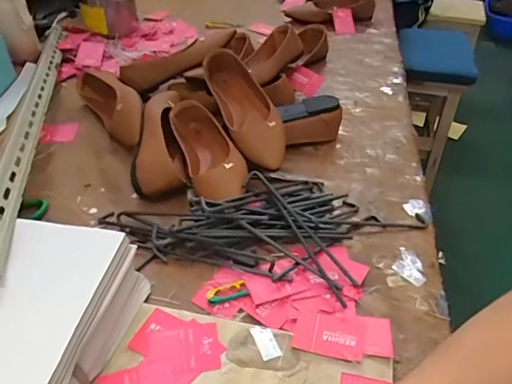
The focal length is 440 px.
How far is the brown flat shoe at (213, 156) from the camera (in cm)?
71.2
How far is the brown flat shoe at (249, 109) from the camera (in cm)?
73.5
